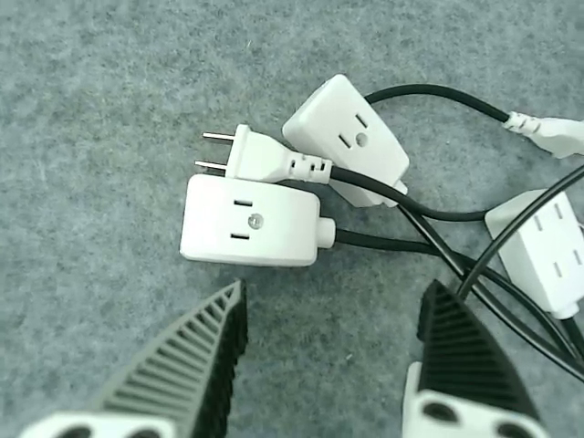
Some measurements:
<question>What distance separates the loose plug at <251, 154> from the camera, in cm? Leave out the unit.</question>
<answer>15.7</answer>
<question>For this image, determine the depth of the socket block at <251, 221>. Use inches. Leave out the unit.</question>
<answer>5.9</answer>
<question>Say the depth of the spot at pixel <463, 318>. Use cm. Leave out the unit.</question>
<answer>10.2</answer>
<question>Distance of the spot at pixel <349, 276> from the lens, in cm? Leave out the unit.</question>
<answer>17.3</answer>
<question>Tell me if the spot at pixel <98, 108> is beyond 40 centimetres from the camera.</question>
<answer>no</answer>
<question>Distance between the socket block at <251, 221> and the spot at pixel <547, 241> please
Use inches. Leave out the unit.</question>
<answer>4.9</answer>
